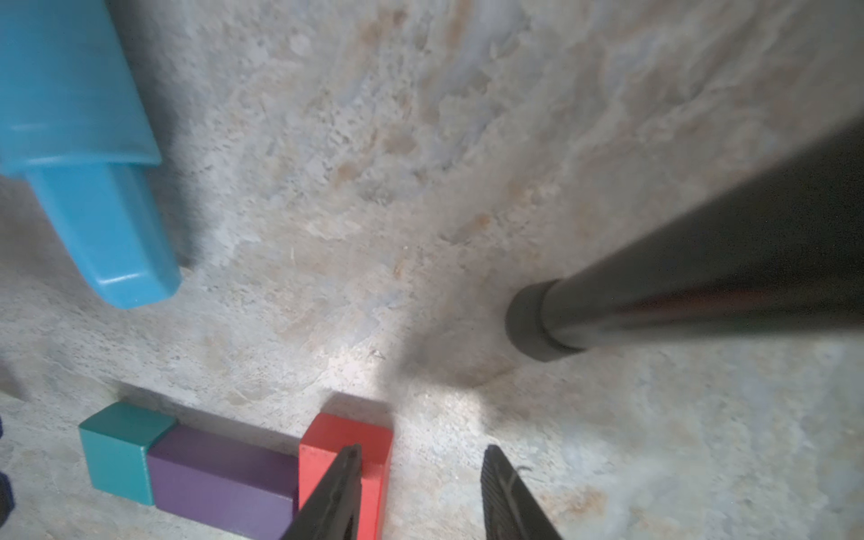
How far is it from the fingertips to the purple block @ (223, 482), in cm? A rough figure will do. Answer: 8 cm
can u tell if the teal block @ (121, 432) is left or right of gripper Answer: Left
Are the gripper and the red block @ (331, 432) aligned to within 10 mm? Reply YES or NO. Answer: NO
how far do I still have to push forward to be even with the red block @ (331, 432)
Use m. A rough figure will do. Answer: 0.01 m
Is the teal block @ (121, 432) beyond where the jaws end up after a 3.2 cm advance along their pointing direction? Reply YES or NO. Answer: NO
